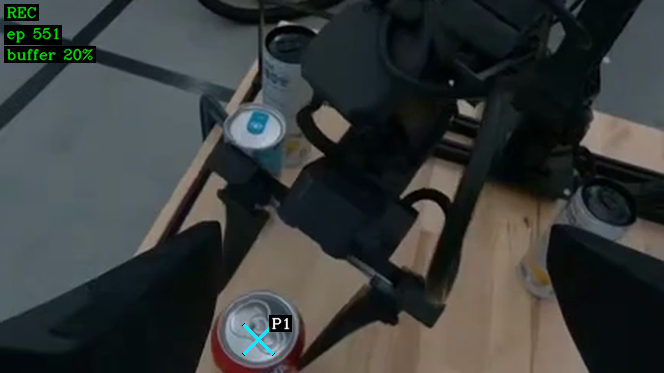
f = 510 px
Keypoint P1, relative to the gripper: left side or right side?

Left, as far as I can tell.

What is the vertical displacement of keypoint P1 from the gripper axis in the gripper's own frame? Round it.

About 17 centimeters down.

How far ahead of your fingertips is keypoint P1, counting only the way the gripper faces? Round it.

Looks like 18 centimeters.

